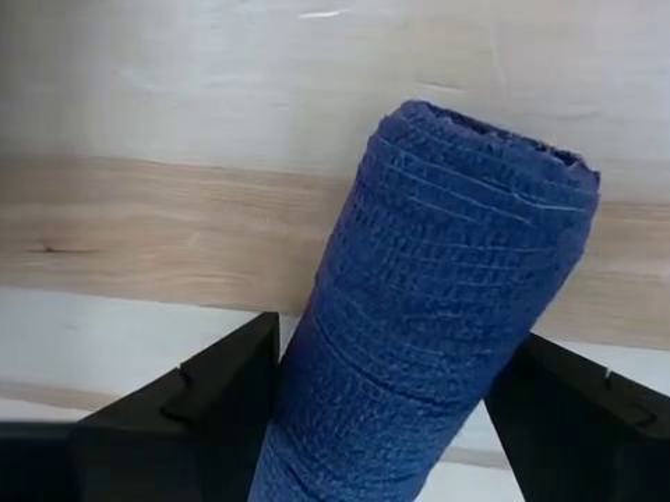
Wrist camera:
The spot at (x=438, y=246) appears at a camera distance of 3 inches.
Relative to the camera, the spot at (x=649, y=434) sits at a depth of 2 inches.
Seen from the camera, the spot at (x=306, y=474) lies at a depth of 4 inches.
The distance from the spot at (x=649, y=434) to the spot at (x=175, y=193) is 4 inches.
From the lens, the dark-blue cylinder at (x=430, y=292) is about 3 inches away.
The camera sees the spot at (x=605, y=183) at a depth of 4 inches.
The camera's distance to the spot at (x=175, y=193) comes out to 4 inches.
